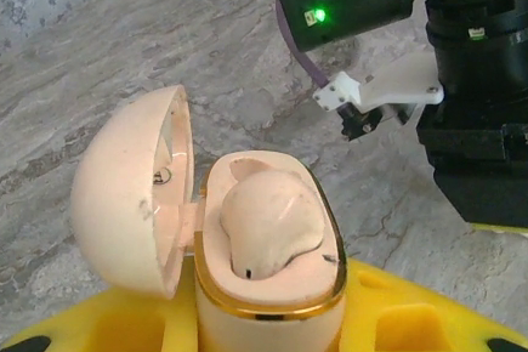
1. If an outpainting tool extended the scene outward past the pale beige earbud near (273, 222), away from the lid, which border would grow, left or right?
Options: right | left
right
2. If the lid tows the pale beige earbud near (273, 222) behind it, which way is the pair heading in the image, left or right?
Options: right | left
left
